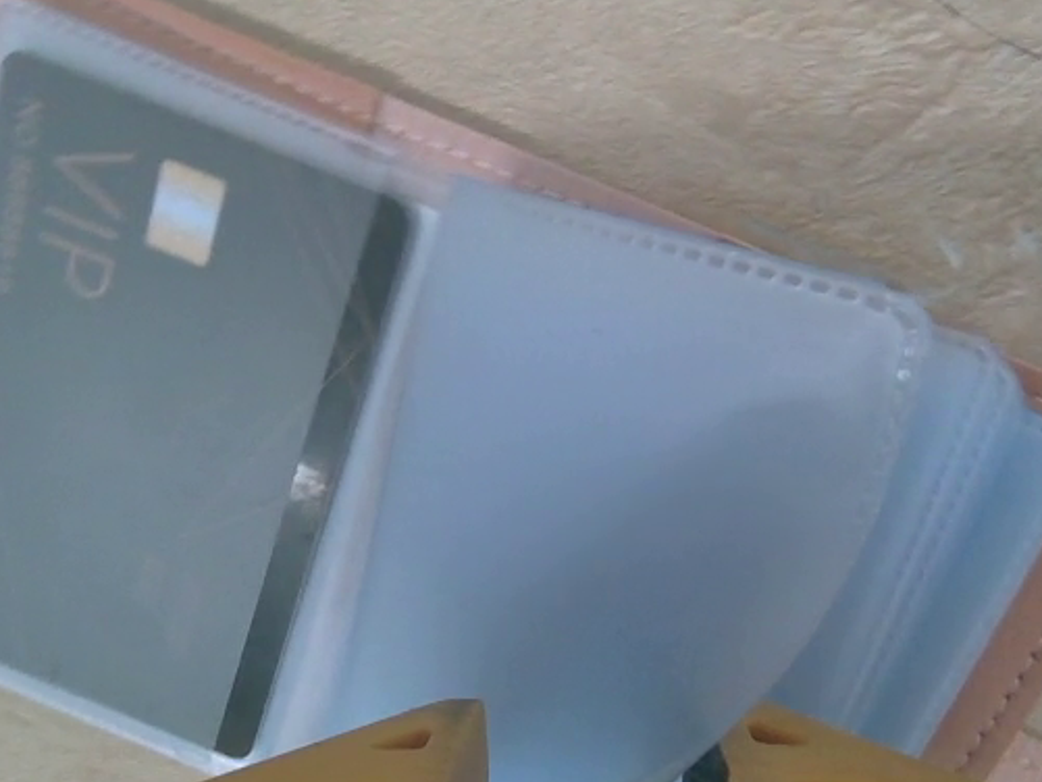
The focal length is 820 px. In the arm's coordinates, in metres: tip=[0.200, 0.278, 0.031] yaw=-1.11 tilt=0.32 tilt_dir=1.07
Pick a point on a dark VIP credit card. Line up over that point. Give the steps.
Dark VIP credit card: at (181, 288)
Going straight down, the gripper lands at: (591, 733)
Offset right in the picture ≈ -0.061 m
Offset up in the picture ≈ 0.049 m
Picture right, in the arm's axes = (cos(yaw), sin(yaw)) = (cos(-1.11), sin(-1.11)) = (0.445, -0.896)
Picture up, in the arm's axes = (-sin(yaw), cos(yaw)) = (0.896, 0.445)
Move = offset right × picture right + offset up × picture up = -0.061 × (0.445, -0.896) + 0.049 × (0.896, 0.445) = (0.017, 0.076) m
Target = tip + move = (0.200, 0.278) + (0.017, 0.076) = (0.217, 0.354) m
Distance to move = √(0.017² + 0.076²) = 0.078 m
Lined up already (within 0.02 m)? 0.078 ≥ 0.02, so no
